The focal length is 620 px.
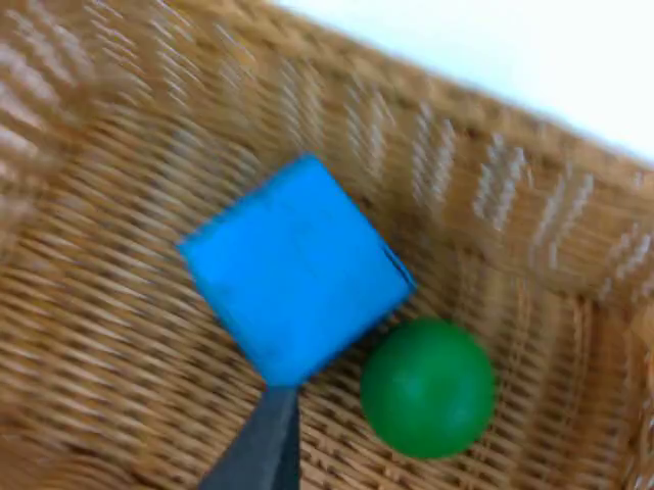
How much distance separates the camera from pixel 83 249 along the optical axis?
253 millimetres

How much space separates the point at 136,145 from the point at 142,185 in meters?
0.019

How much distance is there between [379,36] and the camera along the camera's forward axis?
30.5 centimetres

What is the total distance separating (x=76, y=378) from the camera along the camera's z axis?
23.9 centimetres

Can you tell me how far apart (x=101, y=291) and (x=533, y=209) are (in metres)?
0.169

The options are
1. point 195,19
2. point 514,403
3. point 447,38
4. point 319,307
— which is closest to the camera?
point 319,307

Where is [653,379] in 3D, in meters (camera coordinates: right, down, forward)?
(0.128, 0.046, 0.245)

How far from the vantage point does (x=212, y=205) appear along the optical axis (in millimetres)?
263

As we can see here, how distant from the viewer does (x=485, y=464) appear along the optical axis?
9.47 inches

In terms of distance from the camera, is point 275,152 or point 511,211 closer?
point 511,211

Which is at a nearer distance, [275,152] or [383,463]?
[383,463]

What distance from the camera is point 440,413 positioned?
0.207m

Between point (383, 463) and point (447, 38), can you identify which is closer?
point (383, 463)

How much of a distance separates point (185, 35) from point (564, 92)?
183 mm

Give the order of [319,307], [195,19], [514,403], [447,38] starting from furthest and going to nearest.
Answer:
[447,38] → [514,403] → [195,19] → [319,307]

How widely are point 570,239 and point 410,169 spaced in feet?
0.211

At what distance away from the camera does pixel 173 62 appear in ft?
0.798

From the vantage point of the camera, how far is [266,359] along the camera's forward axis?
0.629 feet

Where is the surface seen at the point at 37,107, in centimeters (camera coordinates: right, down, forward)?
(-10.9, -5.9, 23.7)

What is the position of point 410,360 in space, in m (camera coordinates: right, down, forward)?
(0.029, 0.034, 0.213)

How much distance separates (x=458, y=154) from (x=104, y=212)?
0.472ft

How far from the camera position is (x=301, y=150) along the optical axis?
0.256 meters

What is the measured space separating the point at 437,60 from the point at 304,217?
144 mm
